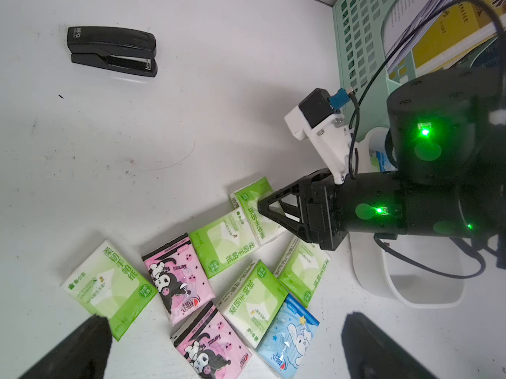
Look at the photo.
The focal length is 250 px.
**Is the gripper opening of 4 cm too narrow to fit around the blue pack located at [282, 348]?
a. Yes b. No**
a

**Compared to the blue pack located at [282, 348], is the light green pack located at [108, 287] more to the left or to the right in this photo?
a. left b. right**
a

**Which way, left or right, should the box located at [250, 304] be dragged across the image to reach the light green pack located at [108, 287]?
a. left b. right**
a

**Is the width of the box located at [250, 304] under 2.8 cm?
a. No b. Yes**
a

